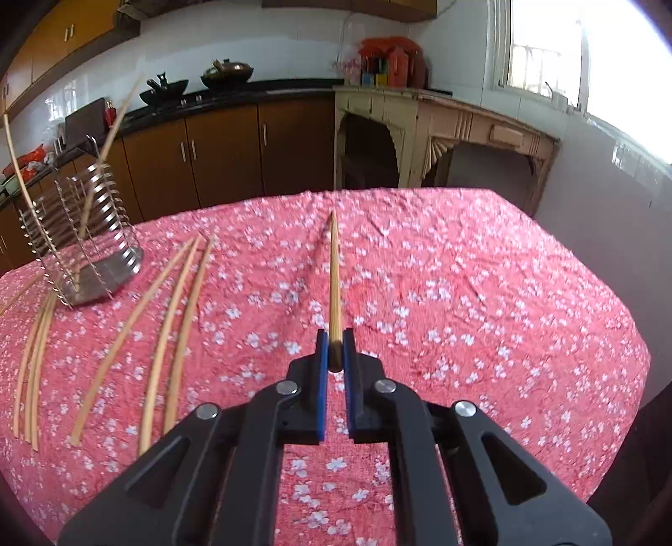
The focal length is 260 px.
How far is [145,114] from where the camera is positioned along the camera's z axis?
3.713ft

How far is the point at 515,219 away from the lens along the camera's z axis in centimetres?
39.5

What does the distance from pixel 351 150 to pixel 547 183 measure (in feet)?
3.300

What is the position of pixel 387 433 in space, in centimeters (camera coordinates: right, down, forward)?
(1.6, 4.9, 6.7)

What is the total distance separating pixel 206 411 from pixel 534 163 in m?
1.216

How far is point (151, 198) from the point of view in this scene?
1129 millimetres

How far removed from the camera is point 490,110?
1.848 ft

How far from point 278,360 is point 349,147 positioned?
130.9 centimetres

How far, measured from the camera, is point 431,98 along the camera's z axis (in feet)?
1.690

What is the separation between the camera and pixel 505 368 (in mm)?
168

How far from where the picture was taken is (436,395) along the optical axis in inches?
6.15

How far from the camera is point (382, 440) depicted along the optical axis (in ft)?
0.222

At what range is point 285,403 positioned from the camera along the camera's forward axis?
0.239 feet

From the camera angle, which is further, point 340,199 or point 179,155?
point 179,155

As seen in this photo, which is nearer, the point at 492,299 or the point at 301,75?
the point at 492,299

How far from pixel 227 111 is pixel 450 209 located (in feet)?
3.856

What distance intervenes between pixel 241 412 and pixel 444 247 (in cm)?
29.1

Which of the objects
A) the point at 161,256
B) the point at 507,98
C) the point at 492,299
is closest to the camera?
the point at 492,299

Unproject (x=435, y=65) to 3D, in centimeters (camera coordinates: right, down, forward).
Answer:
(68.8, -143.7, 125.7)

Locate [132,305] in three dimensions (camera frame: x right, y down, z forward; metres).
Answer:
(-0.203, 0.032, 0.199)

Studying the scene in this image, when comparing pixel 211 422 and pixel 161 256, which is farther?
pixel 161 256

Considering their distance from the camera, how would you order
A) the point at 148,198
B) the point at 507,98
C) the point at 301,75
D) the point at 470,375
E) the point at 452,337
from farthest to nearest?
the point at 301,75
the point at 148,198
the point at 507,98
the point at 452,337
the point at 470,375

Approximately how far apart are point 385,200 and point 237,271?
25.2 centimetres
